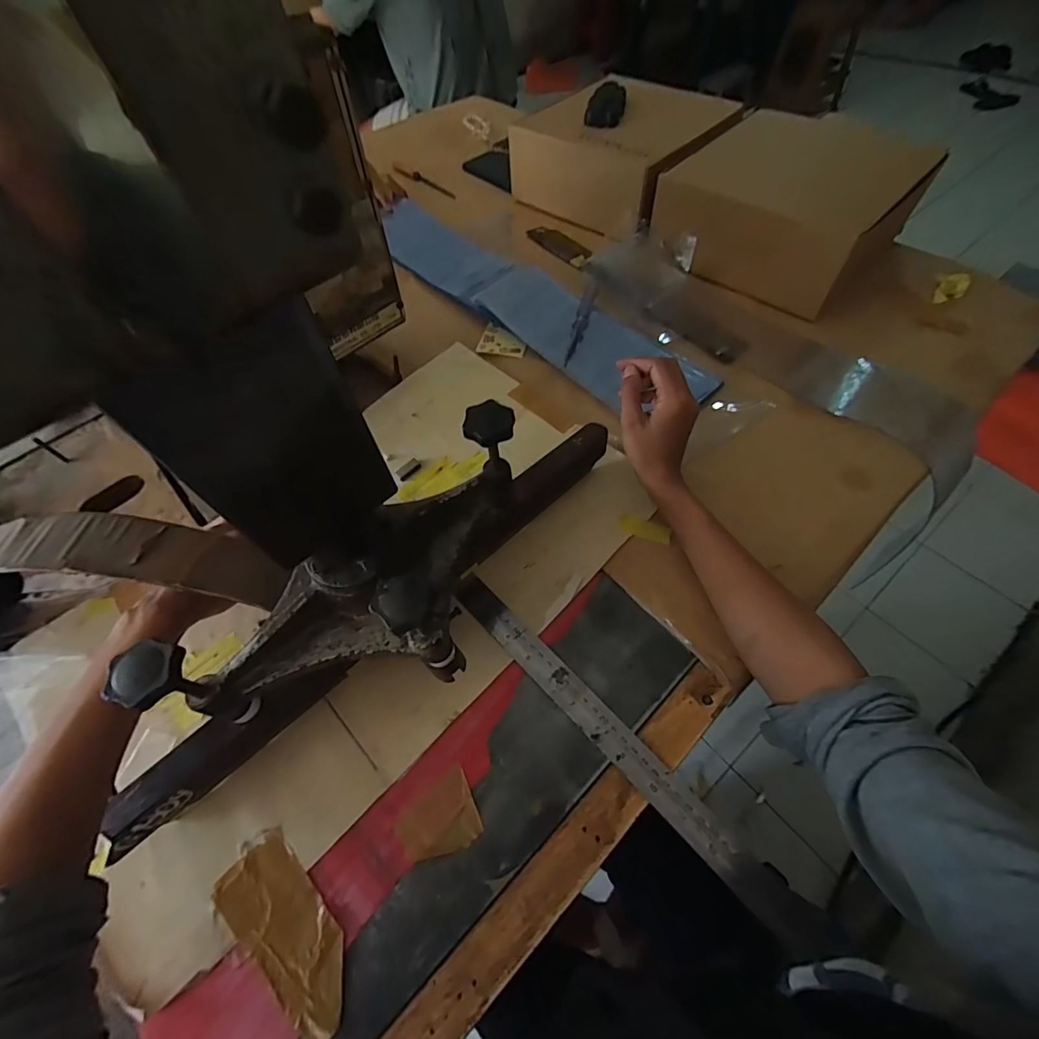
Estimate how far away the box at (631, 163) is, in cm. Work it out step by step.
Opposite edges: (511, 126), (735, 125)
Real size parallel to the image plane ~ 35.0 cm
Size in pixels = sqrt((735 - 511)**2 + (126 - 125)**2) = 224 px
Focal length ~ 460 px
Depth = focal length * real size / size in pixels = 460 * 35.0 / 224 = 71.9 cm
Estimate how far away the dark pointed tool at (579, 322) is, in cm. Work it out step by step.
Opposite edges: (596, 280), (564, 367)
Real size parallel to the image plane ~ 11.6 cm
Size in pixels = sqrt((596 - 564)**2 + (367 - 280)**2) = 93 px
Depth = focal length * real size / size in pixels = 460 * 11.6 / 93 = 57.4 cm
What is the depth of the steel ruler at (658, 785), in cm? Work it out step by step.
Opposite edges: (456, 587), (829, 958)
Real size parallel to the image plane ~ 40.0 cm
Size in pixels = sqrt((829 - 456)**2 + (958 - 587)**2) = 526 px
Depth = focal length * real size / size in pixels = 460 * 40.0 / 526 = 35.0 cm
